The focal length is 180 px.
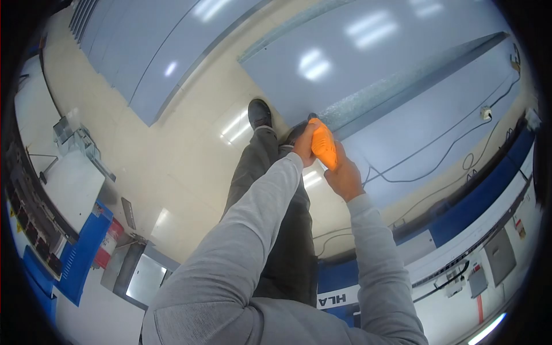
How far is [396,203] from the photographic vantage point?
120.1cm

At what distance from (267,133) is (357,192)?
1.673 feet

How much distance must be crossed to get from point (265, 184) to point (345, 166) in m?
0.206

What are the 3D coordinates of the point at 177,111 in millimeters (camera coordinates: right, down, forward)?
(-566, -316, 849)

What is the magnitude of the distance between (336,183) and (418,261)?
1.251 meters

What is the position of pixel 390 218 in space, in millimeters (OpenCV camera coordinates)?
(976, 443, 1275)

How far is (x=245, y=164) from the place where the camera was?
26.58 inches

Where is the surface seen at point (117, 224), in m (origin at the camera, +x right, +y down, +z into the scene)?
(-2.564, 0.916, 1.841)

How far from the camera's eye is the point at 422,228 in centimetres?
131.8

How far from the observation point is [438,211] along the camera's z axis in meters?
1.188

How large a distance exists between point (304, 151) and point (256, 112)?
0.430 meters

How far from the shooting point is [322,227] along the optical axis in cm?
153.8

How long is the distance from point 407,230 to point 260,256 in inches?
71.91

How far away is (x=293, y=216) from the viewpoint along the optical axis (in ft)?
1.815

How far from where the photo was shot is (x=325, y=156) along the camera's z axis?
44.9cm

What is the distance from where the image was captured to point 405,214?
126.1 centimetres

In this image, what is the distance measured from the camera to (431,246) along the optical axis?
98.2cm
